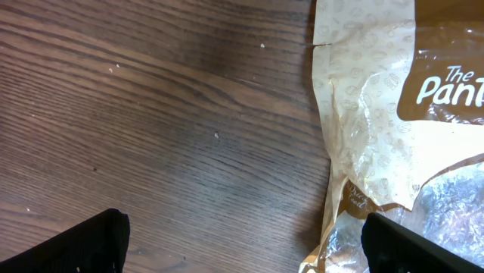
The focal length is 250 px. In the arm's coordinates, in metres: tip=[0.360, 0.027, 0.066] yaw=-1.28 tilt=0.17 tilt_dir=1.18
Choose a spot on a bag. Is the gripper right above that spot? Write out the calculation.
Bag: at (398, 68)
Going straight down, the gripper lands at: (256, 151)
Offset right in the picture ≈ 0.066 m
Offset up in the picture ≈ 0.056 m
Picture right, in the arm's axes = (cos(yaw), sin(yaw)) = (cos(-1.28), sin(-1.28)) = (0.287, -0.958)
Picture up, in the arm's axes = (-sin(yaw), cos(yaw)) = (0.958, 0.287)
Move = offset right * picture right + offset up * picture up = 0.066 * (0.287, -0.958) + 0.056 * (0.958, 0.287) = (0.073, -0.047) m
New position = tip + move = (0.360, 0.027) + (0.073, -0.047) = (0.433, -0.020) m
Length of the move = sqrt(0.073^2 + (-0.047)^2) = 0.087 m
Lined up (within 0.02 m)? 0.087 >= 0.02, so no
